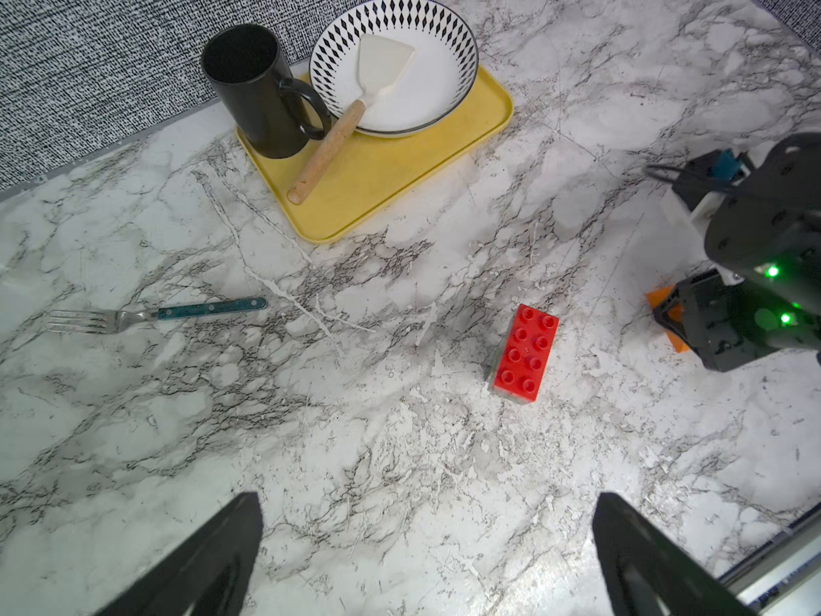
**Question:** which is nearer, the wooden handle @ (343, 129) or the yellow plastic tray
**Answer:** wooden handle

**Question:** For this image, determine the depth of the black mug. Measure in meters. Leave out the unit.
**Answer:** 0.371

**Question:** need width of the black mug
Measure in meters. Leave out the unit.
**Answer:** 0.074

